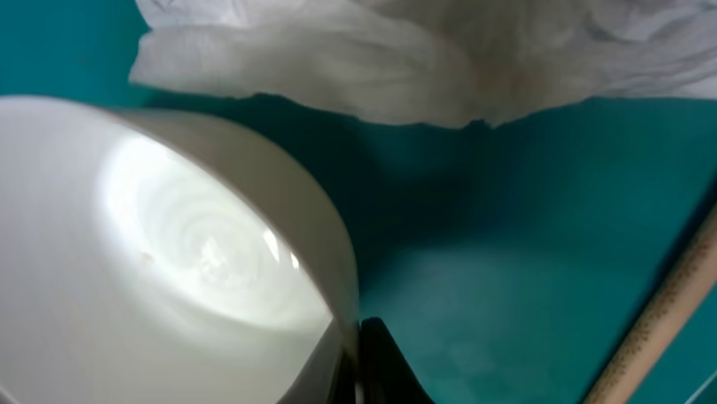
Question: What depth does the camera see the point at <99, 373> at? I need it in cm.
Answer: 12.1

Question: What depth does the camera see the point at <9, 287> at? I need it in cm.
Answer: 11.3

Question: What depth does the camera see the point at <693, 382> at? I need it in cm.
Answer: 10.2

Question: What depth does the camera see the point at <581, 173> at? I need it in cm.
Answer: 9.1

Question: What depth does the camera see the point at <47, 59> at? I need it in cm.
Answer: 13.6

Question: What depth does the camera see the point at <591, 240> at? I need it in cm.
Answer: 9.6

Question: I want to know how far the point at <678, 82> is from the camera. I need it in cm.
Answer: 7.7

